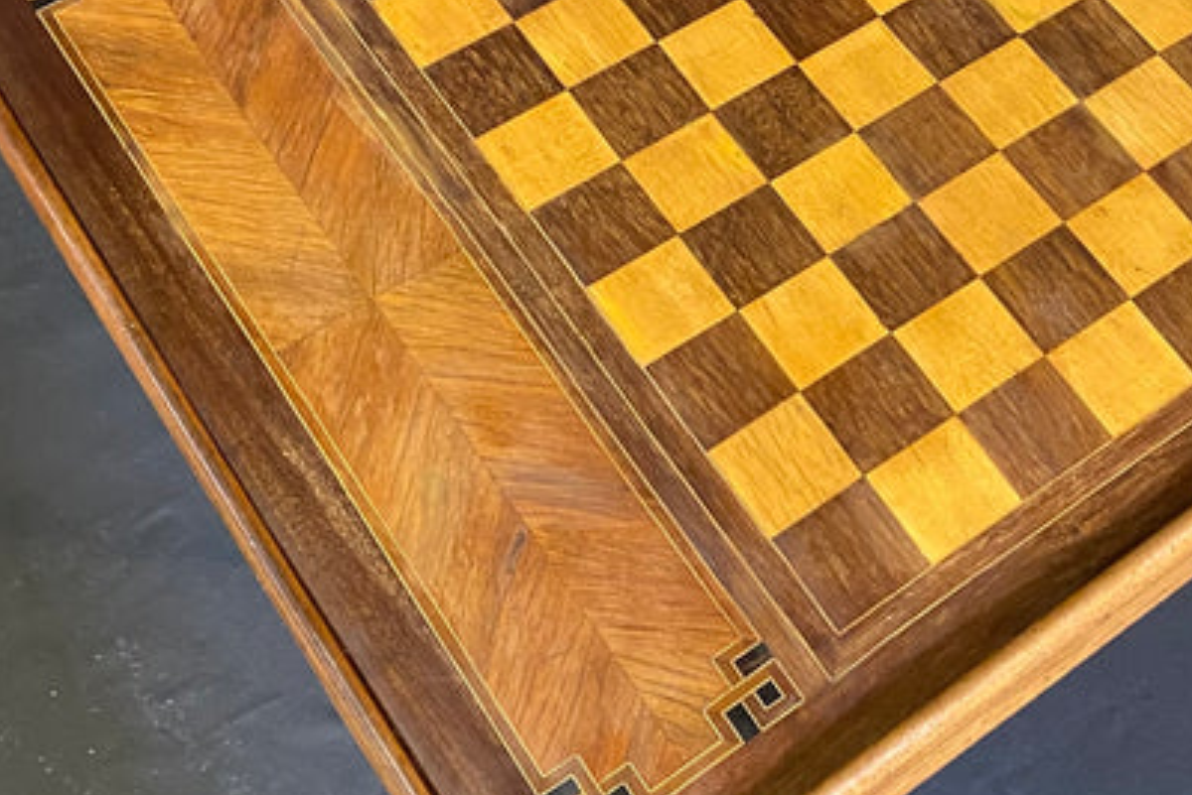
Straight-line distance, the light wood square at pixel 943,489 to the spot at pixel 487,254 (millimetres)? A rough figure will do.

207

Straight-line distance, the spot at pixel 1005,516 to the spot at pixel 639,787 (millimetres)? A rough figure will do.

169

Depth to the light wood square at pixel 943,489, please. Give it in millimetres. A rough figure will do.

1189

From where this photo was taken, how far away is the spot at pixel 621,105 (millimetres)? A rough figure will do.

1283

depth of the spot at pixel 1005,516
Give it in millimetres. A rough figure will do.

1184

depth of the spot at pixel 487,254
Give it in millimetres. A rough figure will do.

1243

Has the spot at pixel 639,787 got more than 2000 millimetres of space between it and the camera?

no

